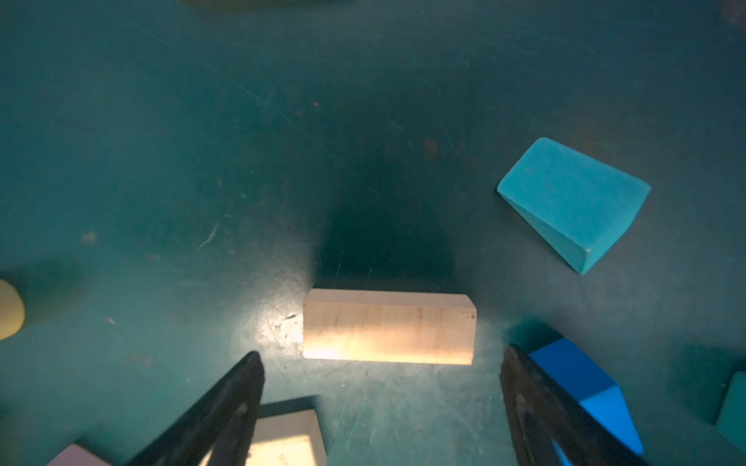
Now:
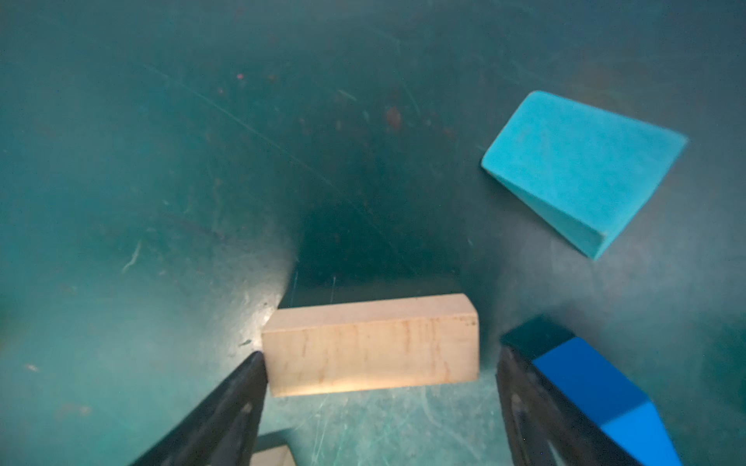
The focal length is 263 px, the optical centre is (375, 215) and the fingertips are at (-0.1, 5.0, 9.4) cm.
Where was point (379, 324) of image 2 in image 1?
[398, 308]
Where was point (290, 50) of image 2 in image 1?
[357, 88]
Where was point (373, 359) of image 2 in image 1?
[390, 336]
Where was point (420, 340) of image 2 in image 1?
[429, 325]
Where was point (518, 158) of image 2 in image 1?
[526, 187]
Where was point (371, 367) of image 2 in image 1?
[388, 343]
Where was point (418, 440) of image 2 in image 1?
[425, 416]
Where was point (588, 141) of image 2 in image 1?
[579, 180]
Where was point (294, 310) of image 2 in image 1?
[332, 290]
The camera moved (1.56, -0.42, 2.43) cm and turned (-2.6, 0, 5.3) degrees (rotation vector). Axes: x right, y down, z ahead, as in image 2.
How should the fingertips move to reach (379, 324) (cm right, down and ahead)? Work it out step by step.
Match in image 1: (398, 308)
Lens distortion: small
Corrected for the turn = (398, 308) rotated by (2.6, 0, -5.3) degrees = (405, 292)
Shift in y = 292 − 324 = -32 px
Pixels from centre = 292 − 215 = 77 px
Depth = (focal length × move down − pixels from centre × move ahead) ÷ shift = (263 × (-0.42) − 77 × 2.43) ÷ (-32) = (-110.46 − 187.11) ÷ (-32) = -297.57 ÷ (-32) = 9.3 cm
Right of the camera ≈ 0.1 cm
Down from the camera ≈ 3.6 cm
From the fingertips = (right, down, depth) − fingertips = (0.1, 3.6, 9.3) − (-0.1, 5.0, 9.4) = (0.2, -1.4, -0.1) cm
If I closed now, would that point be between the fingertips? maybe
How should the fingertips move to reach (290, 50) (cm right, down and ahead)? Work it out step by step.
Match in image 1: (357, 88)
Lens distortion: small
Corrected for the turn = (357, 88) rotated by (2.6, 0, -5.3) degrees = (344, 75)
Shift in x = 344 − 290 = 54 px
Pixels from centre = 344 − 375 = -31 px
Depth = (focal length × move right − pixels from centre × move ahead) ÷ shift = (263 × 1.56 − (-31) × 2.43) ÷ 54 = (410.28 − (-75.33)) ÷ 54 = 485.61 ÷ 54 = 9.0 cm
Right of the camera ≈ -2.9 cm
Down from the camera ≈ -5.3 cm
From the fingertips = (right, down, depth) − fingertips = (-2.9, -5.3, 9.0) − (-0.1, 5.0, 9.4) = (-2.8, -10.3, -0.4) cm
If I closed now, would that point be between the fingertips? no
